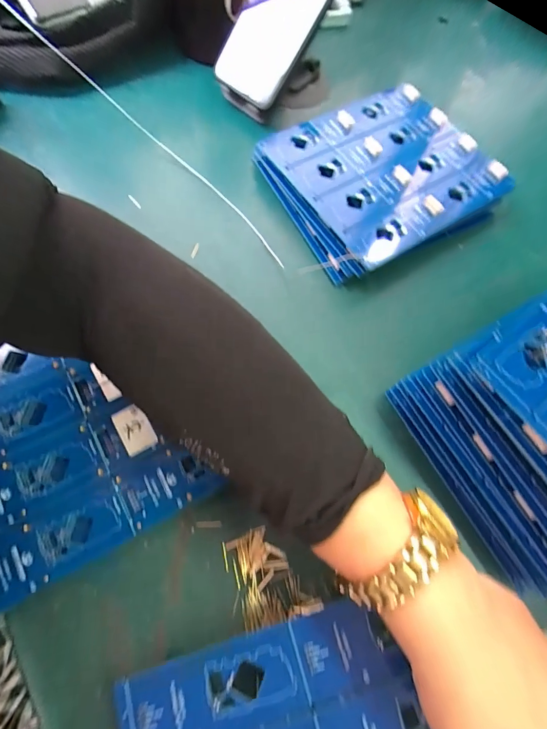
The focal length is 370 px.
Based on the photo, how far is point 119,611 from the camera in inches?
8.79

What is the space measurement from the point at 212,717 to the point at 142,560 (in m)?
0.088

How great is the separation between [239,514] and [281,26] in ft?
1.749

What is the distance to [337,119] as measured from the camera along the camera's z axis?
13.78 inches

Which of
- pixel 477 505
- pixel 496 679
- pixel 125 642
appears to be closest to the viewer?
pixel 496 679

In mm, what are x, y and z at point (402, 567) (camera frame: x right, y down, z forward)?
(49, 77, 141)

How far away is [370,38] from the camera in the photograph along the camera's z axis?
0.484 metres

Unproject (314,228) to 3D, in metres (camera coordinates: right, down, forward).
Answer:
(0.036, -0.119, 0.325)

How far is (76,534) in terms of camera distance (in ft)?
0.744

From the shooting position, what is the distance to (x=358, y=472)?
0.500ft

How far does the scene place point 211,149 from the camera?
463 millimetres

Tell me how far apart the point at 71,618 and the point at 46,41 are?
1.565 ft

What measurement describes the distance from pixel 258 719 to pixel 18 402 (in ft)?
0.758

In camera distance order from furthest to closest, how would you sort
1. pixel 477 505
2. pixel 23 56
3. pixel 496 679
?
pixel 23 56 → pixel 477 505 → pixel 496 679

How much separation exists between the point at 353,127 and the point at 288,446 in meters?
0.327

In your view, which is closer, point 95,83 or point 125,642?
point 125,642

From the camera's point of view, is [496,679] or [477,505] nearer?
[496,679]

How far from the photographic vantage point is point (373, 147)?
0.340 m

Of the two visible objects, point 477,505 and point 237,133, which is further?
point 237,133

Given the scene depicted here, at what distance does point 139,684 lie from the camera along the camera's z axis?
0.634ft

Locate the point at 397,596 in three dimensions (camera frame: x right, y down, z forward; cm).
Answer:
(4.7, 8.8, 14.1)

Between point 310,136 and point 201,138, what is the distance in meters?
0.175

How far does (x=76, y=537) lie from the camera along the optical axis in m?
0.226
